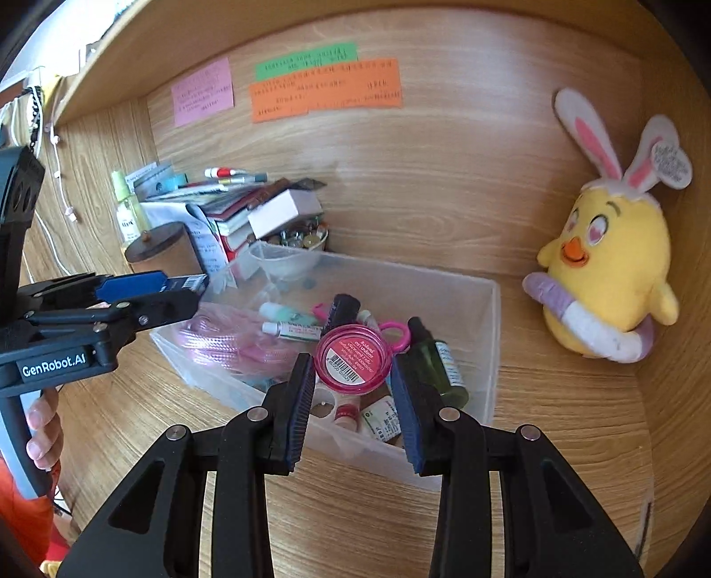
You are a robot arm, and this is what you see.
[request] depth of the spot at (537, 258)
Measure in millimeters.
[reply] About 289mm
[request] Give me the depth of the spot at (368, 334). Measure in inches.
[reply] About 5.0in
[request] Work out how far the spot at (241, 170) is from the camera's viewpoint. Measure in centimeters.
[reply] About 37.2cm
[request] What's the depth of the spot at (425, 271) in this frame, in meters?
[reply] About 0.230m
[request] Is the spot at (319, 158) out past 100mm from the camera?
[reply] Yes
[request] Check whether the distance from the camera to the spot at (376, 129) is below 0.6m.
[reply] Yes
